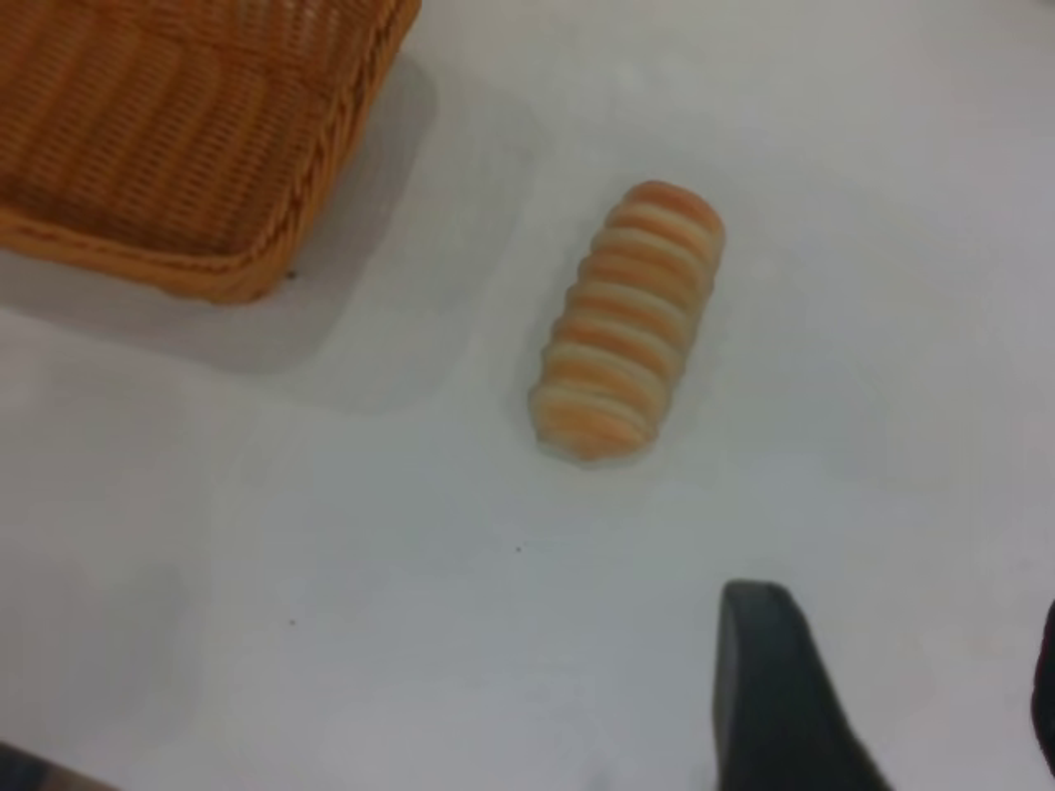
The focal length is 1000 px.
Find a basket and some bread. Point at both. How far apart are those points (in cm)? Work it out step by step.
Basket: at (182, 132), depth ~ 51.1 cm
Bread: at (623, 333), depth ~ 45.2 cm
Gap across the image ~ 24.2 cm
Depth gap = 51.1 - 45.2 = 5.9 cm
Straight-line distance = sqrt(gap across the image**2 + depth gap**2) = sqrt(24.2**2 + 5.9**2) = 24.9 cm
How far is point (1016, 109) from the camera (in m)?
0.560
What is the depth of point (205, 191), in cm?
50.1
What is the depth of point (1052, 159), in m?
0.549
